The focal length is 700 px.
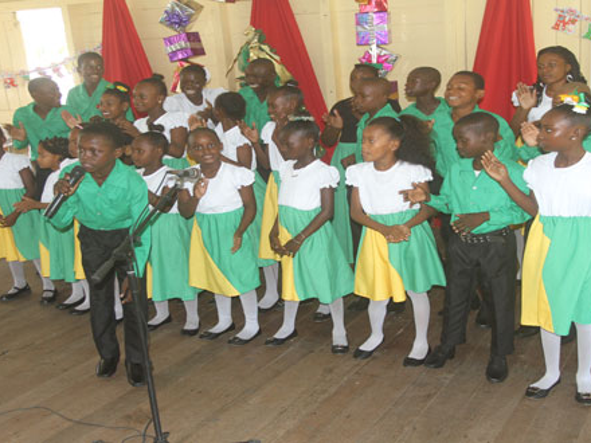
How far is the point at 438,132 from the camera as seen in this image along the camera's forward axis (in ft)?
13.2

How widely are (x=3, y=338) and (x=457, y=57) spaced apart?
4072 mm

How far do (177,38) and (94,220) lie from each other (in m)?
3.25

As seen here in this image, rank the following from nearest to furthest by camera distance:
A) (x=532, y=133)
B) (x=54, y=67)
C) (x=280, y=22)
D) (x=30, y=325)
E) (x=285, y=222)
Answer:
(x=532, y=133) → (x=285, y=222) → (x=30, y=325) → (x=280, y=22) → (x=54, y=67)

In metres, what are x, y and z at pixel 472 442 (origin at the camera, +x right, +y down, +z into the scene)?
(0.70, 0.88, 2.77)

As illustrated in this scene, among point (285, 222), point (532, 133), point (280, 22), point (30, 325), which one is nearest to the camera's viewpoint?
point (532, 133)

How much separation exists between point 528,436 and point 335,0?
456 centimetres

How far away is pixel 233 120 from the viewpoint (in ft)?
14.6

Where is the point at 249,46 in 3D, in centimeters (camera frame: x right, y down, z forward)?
(-39, -149, 596)

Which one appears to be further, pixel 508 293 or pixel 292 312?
pixel 292 312

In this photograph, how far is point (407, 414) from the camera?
9.95 ft

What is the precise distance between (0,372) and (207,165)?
1599 millimetres

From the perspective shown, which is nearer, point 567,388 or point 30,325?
point 567,388

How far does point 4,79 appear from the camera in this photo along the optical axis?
27.5ft

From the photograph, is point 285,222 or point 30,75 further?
point 30,75

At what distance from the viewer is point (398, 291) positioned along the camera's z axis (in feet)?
11.3

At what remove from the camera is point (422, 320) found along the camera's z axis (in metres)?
3.51

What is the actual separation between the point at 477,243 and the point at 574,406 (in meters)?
0.80

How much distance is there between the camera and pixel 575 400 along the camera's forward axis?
301 cm

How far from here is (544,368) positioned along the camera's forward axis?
3.34 meters

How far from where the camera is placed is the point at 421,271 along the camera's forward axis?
11.2 ft

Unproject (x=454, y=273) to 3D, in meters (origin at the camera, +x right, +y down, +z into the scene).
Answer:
(0.74, 0.24, 3.27)

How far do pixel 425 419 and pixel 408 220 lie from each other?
3.07ft
